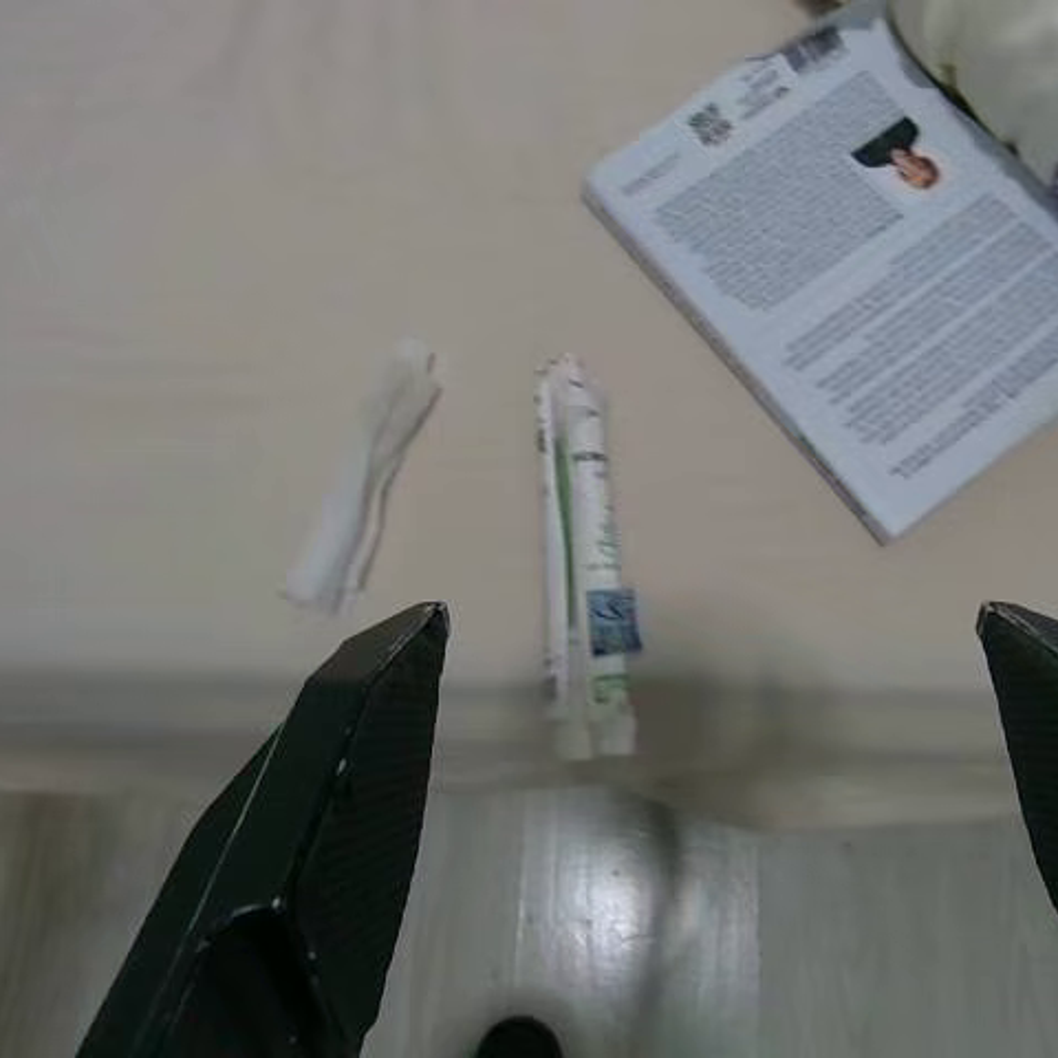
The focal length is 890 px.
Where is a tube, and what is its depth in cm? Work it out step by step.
Location: (580, 569)
Edge pixels: (581, 368), (598, 755)
Size in the image = √((598 - 581)² + (755 - 368)²) = 387 px
Physical size ≈ 15.2 cm
Depth = focal length × physical size / size in the image = 890 × 15.2 / 387 = 35.0 cm
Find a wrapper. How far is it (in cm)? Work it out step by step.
Location: (364, 479)
Edge pixels: (313, 606), (428, 348)
Size in the image = √((428 - 313)² + (606 - 348)²) = 282 px
Physical size ≈ 11.5 cm
Depth = focal length × physical size / size in the image = 890 × 11.5 / 282 = 36.3 cm
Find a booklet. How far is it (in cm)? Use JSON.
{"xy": [882, 263], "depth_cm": 36.4}
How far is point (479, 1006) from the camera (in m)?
0.689
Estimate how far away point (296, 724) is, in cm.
8.1
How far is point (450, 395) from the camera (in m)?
0.367
